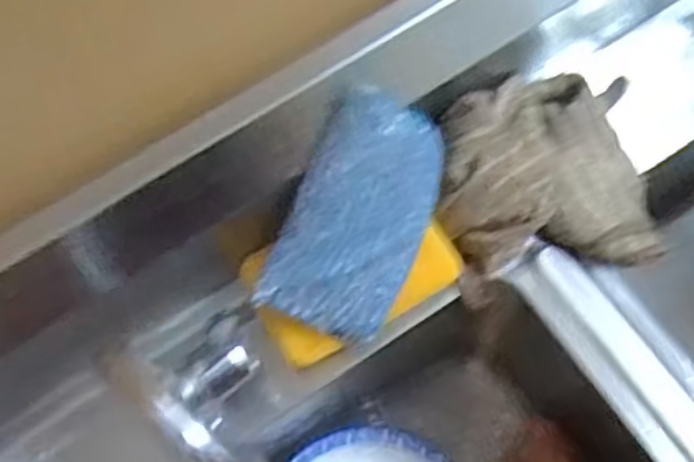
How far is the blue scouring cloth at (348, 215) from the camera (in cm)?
43.7
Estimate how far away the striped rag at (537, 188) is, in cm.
46.9
